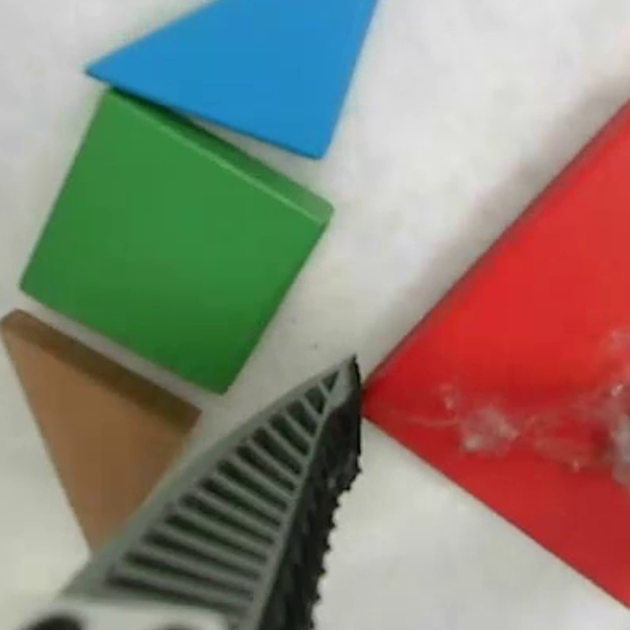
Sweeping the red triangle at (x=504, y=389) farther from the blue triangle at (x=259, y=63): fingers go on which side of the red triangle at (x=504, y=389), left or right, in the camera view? left
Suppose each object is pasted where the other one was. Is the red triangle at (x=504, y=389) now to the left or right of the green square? left
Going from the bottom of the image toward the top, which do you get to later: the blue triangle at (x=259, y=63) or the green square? the blue triangle
